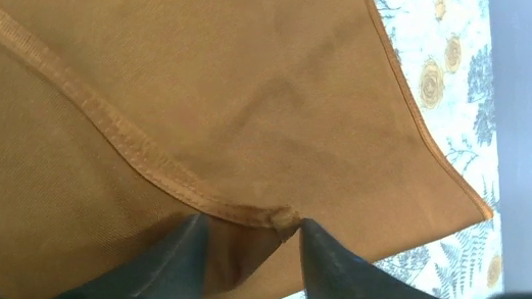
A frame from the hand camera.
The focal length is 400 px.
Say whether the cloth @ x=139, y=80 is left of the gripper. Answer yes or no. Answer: yes
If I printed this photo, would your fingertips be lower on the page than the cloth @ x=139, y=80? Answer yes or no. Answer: yes
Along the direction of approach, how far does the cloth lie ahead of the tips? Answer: ~1.4 inches
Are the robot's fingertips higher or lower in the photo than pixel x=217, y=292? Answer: higher
